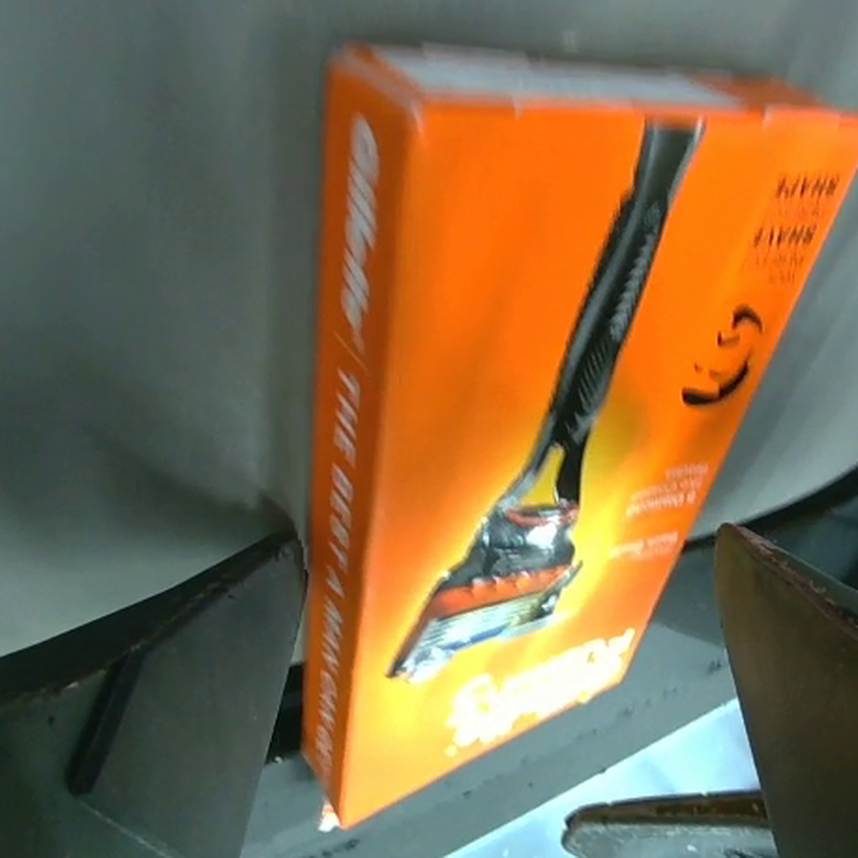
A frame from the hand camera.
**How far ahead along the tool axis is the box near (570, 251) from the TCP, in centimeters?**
0.9 centimeters along the approach axis.

